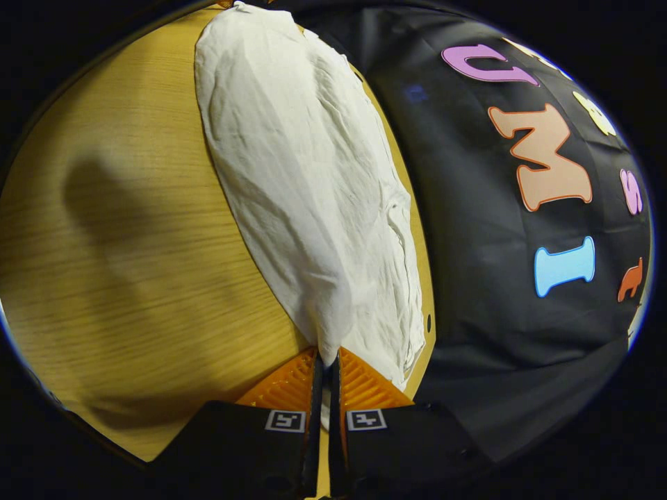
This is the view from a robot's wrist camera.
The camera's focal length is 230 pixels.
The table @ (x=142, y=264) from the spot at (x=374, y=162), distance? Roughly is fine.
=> 22 centimeters
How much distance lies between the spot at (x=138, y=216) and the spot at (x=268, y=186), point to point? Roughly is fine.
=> 7 centimeters
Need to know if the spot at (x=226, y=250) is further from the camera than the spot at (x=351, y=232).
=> No
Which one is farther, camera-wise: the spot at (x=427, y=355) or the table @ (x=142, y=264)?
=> The spot at (x=427, y=355)
